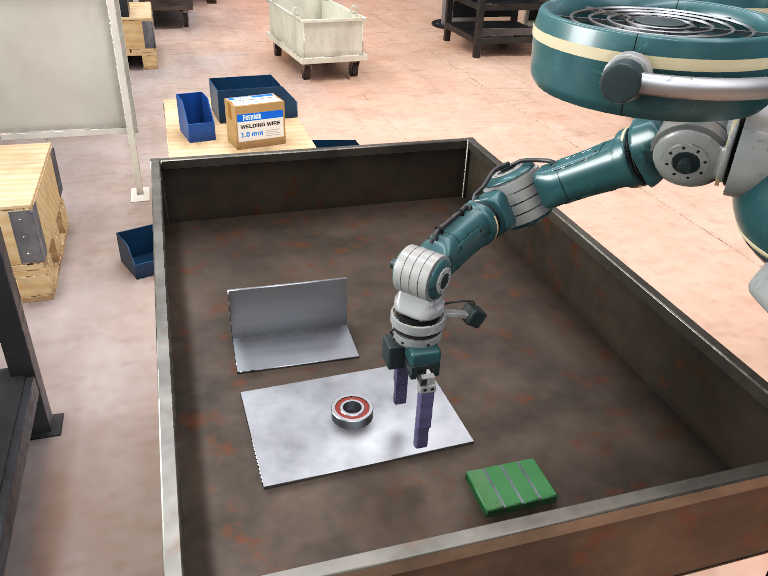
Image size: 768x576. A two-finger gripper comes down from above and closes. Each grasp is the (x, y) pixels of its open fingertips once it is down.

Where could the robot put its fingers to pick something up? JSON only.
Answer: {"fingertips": [[324, 414], [379, 414]]}

